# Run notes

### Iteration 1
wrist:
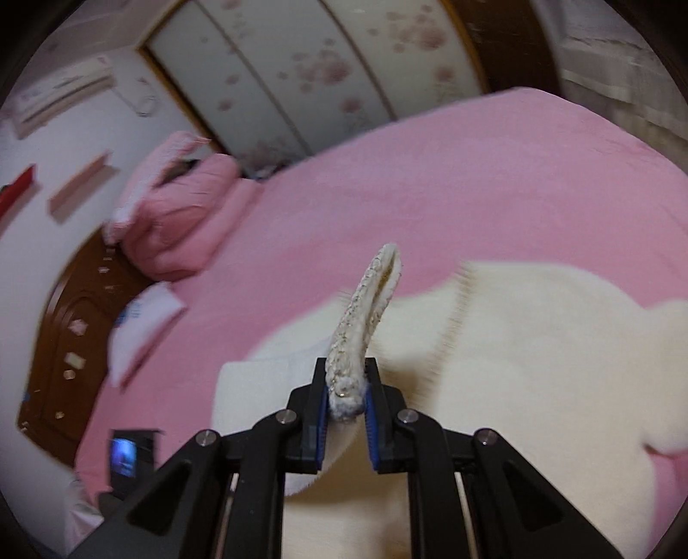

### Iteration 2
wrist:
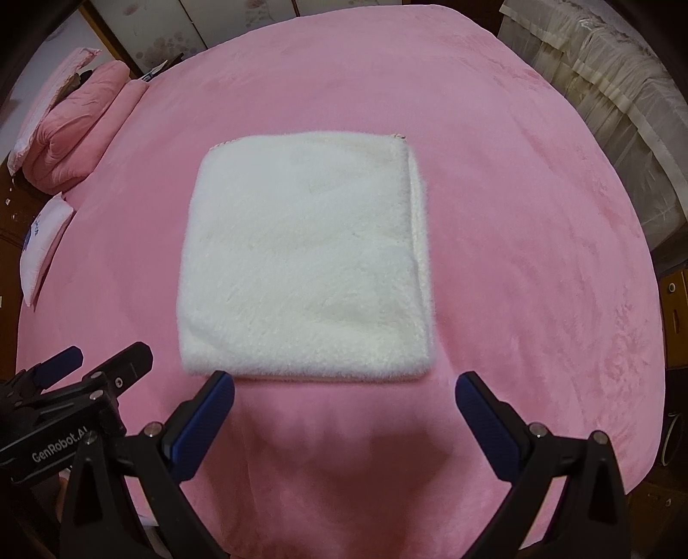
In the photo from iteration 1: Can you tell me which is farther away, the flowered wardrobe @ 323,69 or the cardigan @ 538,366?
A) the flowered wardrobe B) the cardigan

A) the flowered wardrobe

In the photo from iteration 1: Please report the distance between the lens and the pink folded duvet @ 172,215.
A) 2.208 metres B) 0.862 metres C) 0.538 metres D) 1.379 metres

B) 0.862 metres

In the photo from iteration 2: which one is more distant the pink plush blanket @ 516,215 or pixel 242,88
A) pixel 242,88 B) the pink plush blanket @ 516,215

A) pixel 242,88

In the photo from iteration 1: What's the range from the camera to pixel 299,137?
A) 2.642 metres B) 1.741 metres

B) 1.741 metres

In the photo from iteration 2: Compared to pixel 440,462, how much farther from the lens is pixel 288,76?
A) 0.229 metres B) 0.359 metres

A) 0.229 metres

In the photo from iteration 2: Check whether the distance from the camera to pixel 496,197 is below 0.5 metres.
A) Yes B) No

A) Yes

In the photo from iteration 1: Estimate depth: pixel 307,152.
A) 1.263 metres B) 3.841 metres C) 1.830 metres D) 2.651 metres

C) 1.830 metres

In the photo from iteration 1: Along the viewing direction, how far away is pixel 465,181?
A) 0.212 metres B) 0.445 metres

B) 0.445 metres

